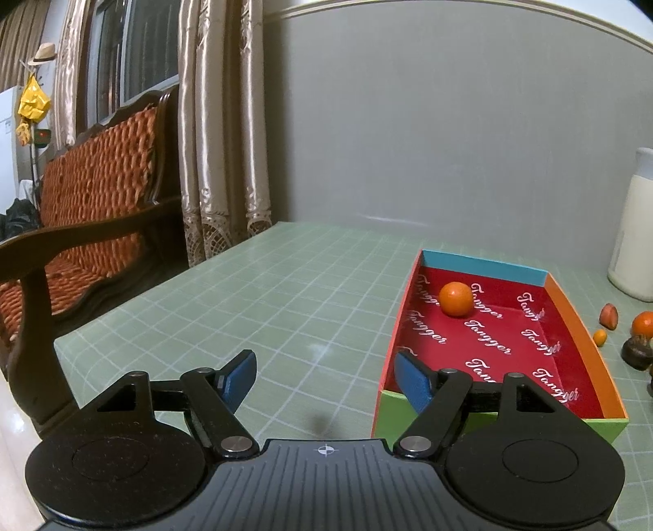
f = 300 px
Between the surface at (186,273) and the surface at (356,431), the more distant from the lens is the surface at (186,273).
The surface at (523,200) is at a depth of 48.6 cm.
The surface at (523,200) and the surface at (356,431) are 53.5 cm apart.
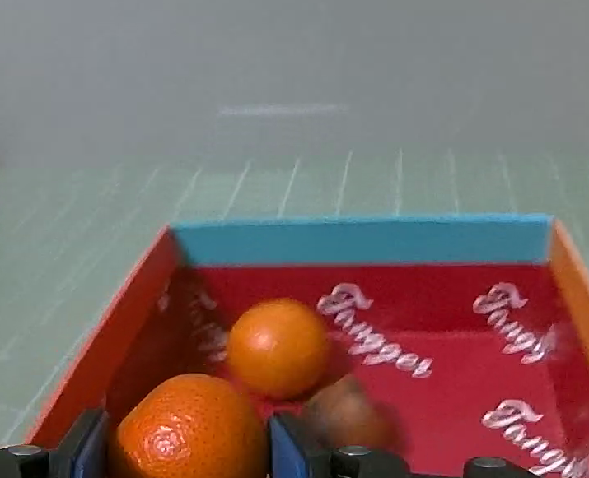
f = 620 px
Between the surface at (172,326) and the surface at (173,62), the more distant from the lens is the surface at (173,62).
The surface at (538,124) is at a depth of 47.3 cm.
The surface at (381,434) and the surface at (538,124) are 36.4 cm apart.
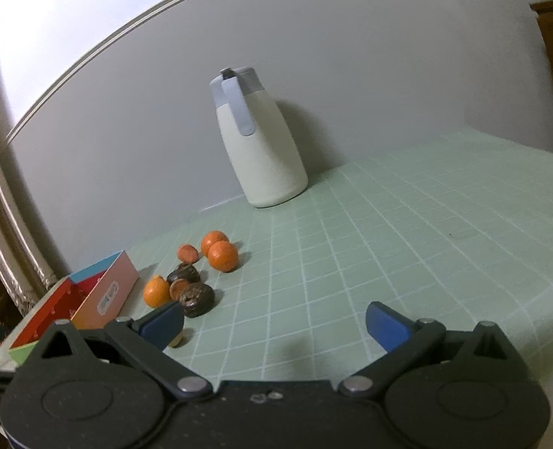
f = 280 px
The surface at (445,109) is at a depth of 55.0 cm.
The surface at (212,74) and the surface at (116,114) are 26.8 cm apart.
